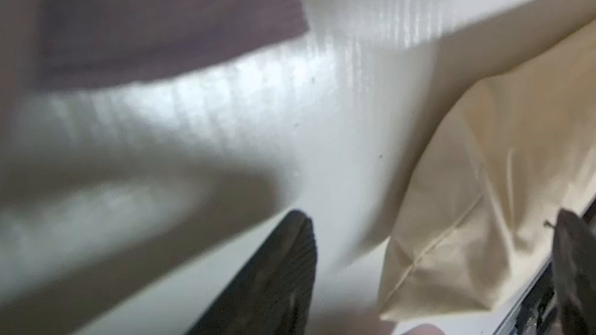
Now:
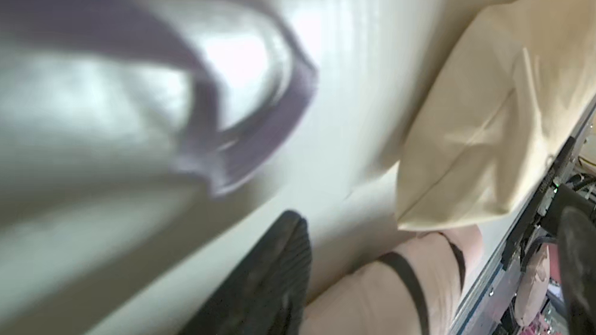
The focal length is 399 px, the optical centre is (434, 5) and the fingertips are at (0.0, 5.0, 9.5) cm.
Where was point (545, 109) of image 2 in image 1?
[520, 220]
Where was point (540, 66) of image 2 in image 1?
[515, 171]
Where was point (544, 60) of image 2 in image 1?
[528, 155]
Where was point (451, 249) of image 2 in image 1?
out of view
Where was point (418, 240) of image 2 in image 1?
out of view
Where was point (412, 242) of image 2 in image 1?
out of view
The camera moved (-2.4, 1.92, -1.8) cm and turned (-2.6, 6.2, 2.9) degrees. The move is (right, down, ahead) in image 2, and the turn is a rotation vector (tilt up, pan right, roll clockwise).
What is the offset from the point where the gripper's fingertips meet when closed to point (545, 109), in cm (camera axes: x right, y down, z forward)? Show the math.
Same point in image 1: (520, 220)
Lens distortion: small
With the camera's turn undone = (520, 220) rotated by (2.6, -6.2, -2.9) degrees = (484, 190)
Shift in y = 190 - 109 = 81 px
Pixels from centre = 190 - 5 = 185 px
Depth = (focal length * move down - pixels from centre * move ahead) / shift = (399 * 1.92 - 185 * (-1.8)) / 81 = (766.08 - (-333)) / 81 = 1099.08 / 81 = 13.6 cm
Right of the camera ~ 3.8 cm
Down from the camera ~ 3.3 cm
Offset = (right, down, depth) - fingertips = (3.8, 3.3, 13.6) - (0.0, 5.0, 9.5) = (3.8, -1.7, 4.1) cm
Would closing now pinch that exact spot? no
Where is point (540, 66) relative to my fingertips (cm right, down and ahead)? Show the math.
Same point in image 1: (515, 171)
Lens distortion: small
With the camera's turn undone = (515, 171) rotated by (2.6, -6.2, -2.9) degrees = (477, 145)
Shift in y = 145 - 66 = 79 px
Pixels from centre = 145 - 5 = 140 px
Depth = (focal length * move down - pixels from centre * move ahead) / shift = (399 * 1.92 - 140 * (-1.8)) / 79 = (766.08 - (-252)) / 79 = 1018.08 / 79 = 12.9 cm
Right of the camera ~ 3.4 cm
Down from the camera ~ 1.8 cm
Offset = (right, down, depth) - fingertips = (3.4, 1.8, 12.9) - (0.0, 5.0, 9.5) = (3.4, -3.2, 3.4) cm
Would closing now pinch that exact spot? no
